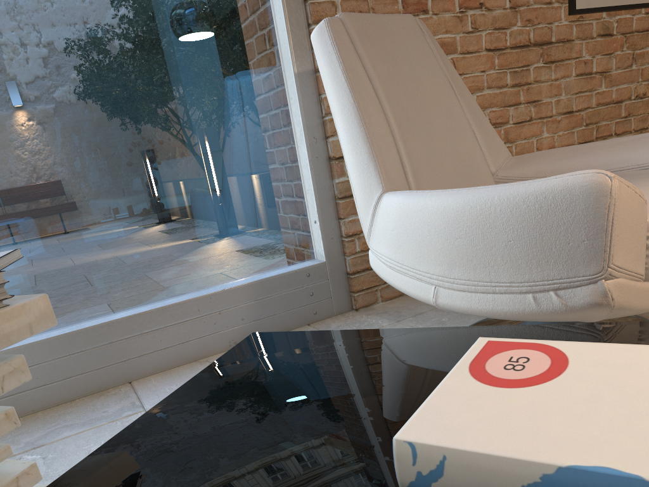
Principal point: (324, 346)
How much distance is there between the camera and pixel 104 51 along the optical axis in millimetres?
1701

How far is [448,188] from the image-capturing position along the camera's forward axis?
1.68m

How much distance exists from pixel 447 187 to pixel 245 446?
4.22 feet

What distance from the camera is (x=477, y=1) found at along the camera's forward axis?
216 centimetres

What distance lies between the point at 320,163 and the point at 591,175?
1.27 meters

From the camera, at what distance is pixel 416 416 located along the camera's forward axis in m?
0.53

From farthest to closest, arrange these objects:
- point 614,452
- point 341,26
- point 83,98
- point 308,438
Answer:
point 83,98 > point 341,26 > point 308,438 > point 614,452

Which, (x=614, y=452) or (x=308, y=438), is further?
(x=308, y=438)

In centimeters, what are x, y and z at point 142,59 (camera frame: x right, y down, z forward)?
(-58, -91, 175)

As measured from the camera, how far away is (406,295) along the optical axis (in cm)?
233

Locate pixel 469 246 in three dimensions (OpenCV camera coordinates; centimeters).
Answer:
(30, -21, 115)

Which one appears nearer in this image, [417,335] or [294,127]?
[417,335]

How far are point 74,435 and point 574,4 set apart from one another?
8.45ft

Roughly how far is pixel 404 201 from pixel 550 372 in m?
0.85

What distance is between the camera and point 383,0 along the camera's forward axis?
1.98 metres

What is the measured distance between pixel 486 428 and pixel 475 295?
0.73m

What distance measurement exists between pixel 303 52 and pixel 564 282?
54.4 inches

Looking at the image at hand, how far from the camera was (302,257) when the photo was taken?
7.13ft

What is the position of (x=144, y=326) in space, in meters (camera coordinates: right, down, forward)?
(-0.62, -0.07, 1.89)

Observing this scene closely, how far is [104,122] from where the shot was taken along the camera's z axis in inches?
68.7

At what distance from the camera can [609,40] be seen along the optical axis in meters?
2.52

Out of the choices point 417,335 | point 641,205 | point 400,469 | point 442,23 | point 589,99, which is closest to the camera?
point 400,469

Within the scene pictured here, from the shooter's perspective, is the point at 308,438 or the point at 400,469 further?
the point at 308,438
